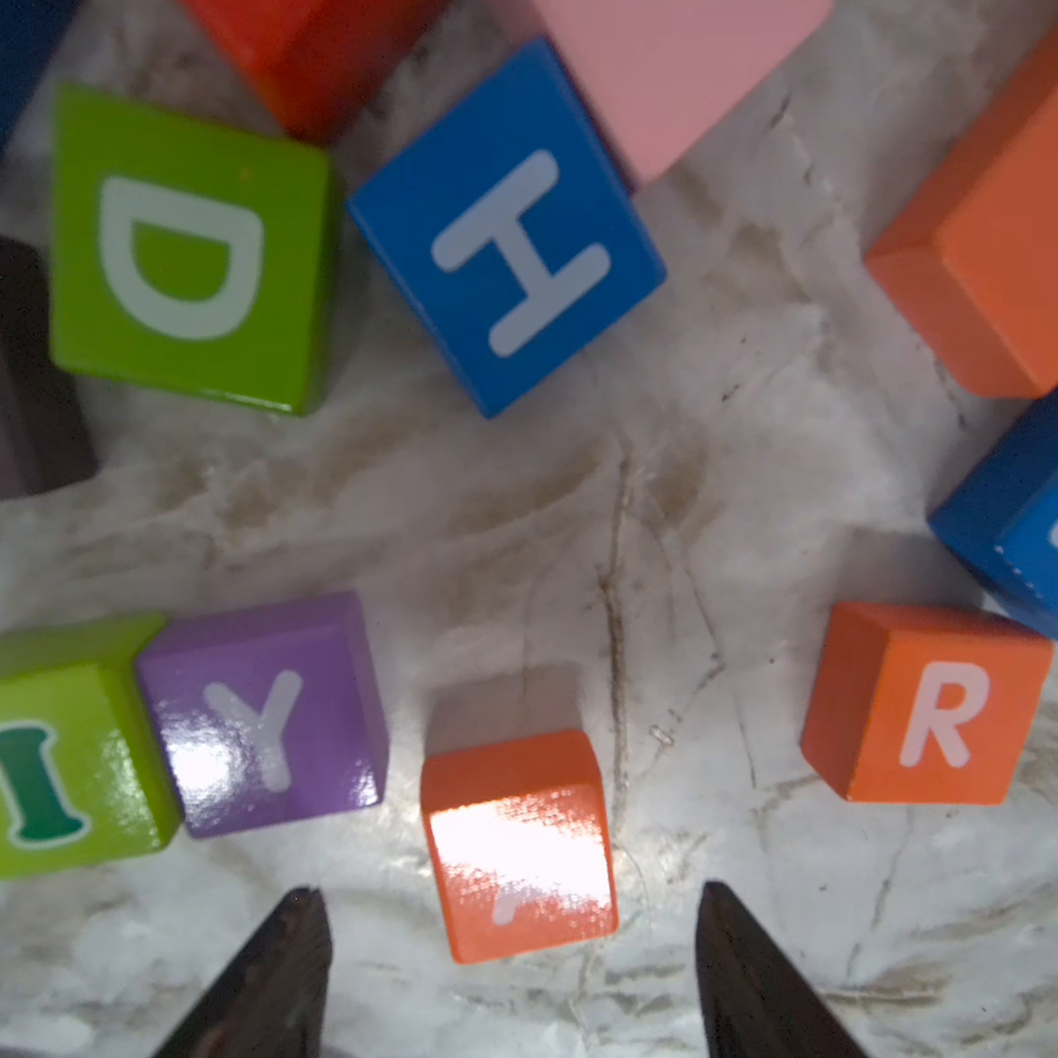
Q1. If a bug swapped left and right in a detector, which object would it wrongly call the right one, the purple block at 257,684 or the cube at 501,227?
Options: the purple block | the cube
A1. the purple block

Q2. Hauling the purple block at 257,684 over to the cube at 501,227, which side of the purple block at 257,684 is the leading side, right or left?
Options: left | right
A2. right

